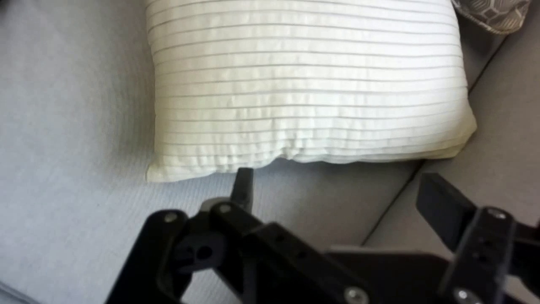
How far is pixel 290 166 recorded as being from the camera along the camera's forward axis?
0.444 m

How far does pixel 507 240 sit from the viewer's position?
0.093 metres

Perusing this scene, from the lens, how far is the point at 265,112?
0.335 meters

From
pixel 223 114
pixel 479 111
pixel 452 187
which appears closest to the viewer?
pixel 452 187

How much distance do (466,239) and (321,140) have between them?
0.853 feet

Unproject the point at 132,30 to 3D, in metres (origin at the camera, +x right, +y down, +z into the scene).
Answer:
(-0.182, -0.160, 0.403)

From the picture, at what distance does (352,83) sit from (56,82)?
0.363 metres

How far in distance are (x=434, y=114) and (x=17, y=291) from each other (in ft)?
1.857

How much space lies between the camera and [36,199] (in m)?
0.387

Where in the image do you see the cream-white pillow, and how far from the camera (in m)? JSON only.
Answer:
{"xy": [305, 93], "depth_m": 0.331}

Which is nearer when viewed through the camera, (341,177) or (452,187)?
(452,187)

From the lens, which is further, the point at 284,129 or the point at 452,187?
the point at 284,129

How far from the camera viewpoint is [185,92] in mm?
338

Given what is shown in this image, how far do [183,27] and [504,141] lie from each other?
382mm

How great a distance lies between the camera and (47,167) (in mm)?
387

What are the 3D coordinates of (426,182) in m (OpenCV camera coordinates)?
(0.076, 0.014, 0.153)

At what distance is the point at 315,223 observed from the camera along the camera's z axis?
454mm

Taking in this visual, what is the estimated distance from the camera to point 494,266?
0.082 meters

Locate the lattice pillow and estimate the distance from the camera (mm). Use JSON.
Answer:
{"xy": [494, 13], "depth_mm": 439}
